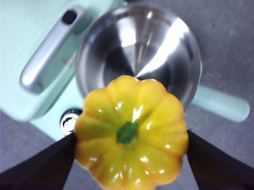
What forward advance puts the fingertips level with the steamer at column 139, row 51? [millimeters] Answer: The steamer at column 139, row 51 is 164 mm ahead.
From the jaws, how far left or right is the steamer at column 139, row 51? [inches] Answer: Around 0.5 in to the right.
